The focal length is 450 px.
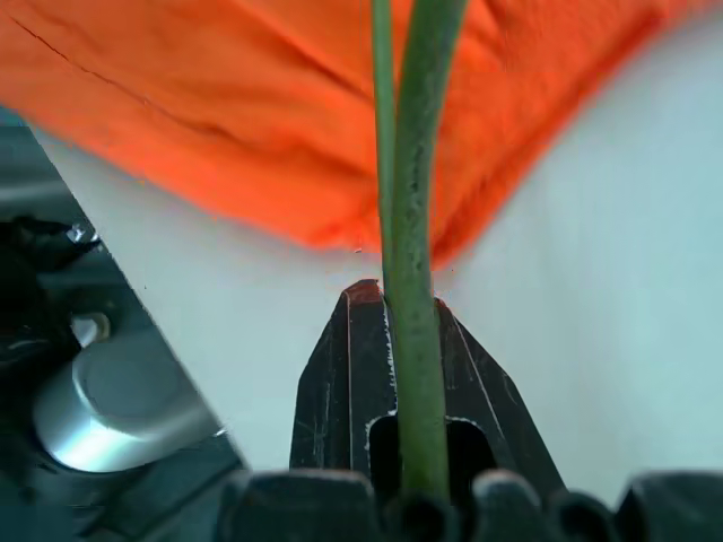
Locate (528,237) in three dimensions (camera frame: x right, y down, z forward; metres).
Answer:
(0.067, -0.013, 0.173)

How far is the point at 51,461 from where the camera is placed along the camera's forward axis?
11.56 inches

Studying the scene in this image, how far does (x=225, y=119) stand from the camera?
17.2cm

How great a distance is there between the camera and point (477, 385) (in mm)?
64

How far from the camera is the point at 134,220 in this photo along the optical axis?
0.18 meters

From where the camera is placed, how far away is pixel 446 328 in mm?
70

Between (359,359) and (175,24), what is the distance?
17.1 cm

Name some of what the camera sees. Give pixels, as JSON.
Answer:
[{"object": "wire", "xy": [411, 226]}]

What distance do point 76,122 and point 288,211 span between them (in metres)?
0.09

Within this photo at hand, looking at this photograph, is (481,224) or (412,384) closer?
(412,384)

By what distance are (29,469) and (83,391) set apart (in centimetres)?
6.3

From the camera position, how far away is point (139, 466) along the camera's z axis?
1.070ft

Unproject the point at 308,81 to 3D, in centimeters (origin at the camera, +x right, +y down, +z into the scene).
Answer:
(-1.8, -7.2, 17.0)

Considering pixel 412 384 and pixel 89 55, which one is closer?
pixel 412 384

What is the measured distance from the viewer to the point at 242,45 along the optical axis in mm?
172

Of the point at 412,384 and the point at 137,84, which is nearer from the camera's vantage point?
the point at 412,384

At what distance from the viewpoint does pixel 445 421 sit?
0.197 feet

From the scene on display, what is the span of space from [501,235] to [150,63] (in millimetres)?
153
